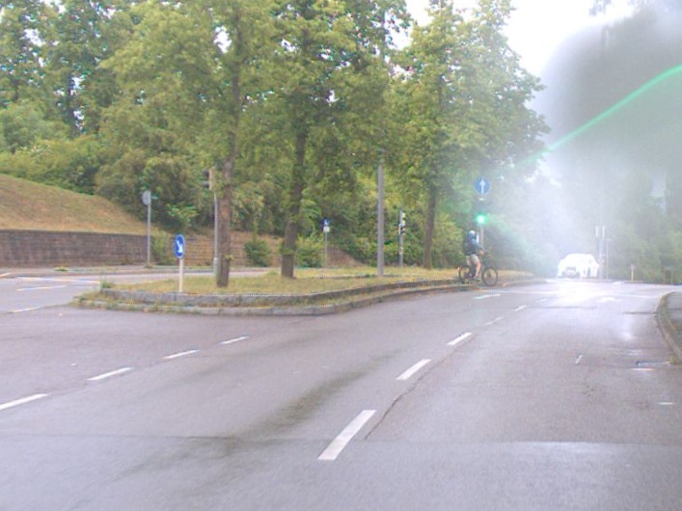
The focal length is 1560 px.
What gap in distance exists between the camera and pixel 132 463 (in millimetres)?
10813

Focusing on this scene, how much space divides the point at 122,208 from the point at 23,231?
15.7 meters

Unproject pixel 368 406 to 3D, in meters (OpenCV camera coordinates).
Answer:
(0.25, 1.33, 14.47)

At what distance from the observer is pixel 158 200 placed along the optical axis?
7200cm

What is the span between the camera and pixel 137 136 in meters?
74.0

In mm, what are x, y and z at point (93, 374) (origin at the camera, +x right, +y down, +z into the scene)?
(-2660, 1228, 17272)

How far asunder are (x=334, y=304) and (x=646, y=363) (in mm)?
12498

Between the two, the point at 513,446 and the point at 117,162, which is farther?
the point at 117,162

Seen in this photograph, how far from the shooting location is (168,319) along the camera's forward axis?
27336 mm

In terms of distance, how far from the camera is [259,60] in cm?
3401

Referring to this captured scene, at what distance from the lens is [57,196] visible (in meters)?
67.4

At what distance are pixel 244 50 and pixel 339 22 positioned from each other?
205 centimetres

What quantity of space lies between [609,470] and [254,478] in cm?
238

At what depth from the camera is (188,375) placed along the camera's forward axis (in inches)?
680

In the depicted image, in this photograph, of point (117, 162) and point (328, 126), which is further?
point (117, 162)

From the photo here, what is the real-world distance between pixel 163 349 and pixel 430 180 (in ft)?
121

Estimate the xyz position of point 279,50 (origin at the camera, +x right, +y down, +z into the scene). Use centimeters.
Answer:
(-134, -432, 3468)

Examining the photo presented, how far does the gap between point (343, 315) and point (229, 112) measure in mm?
4994

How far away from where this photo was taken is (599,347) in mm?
22239

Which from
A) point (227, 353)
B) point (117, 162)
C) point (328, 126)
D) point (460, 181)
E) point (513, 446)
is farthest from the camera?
point (117, 162)

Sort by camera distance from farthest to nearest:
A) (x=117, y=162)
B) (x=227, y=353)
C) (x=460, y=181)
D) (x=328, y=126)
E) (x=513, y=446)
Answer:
(x=117, y=162)
(x=460, y=181)
(x=328, y=126)
(x=227, y=353)
(x=513, y=446)

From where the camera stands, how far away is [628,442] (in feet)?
39.2
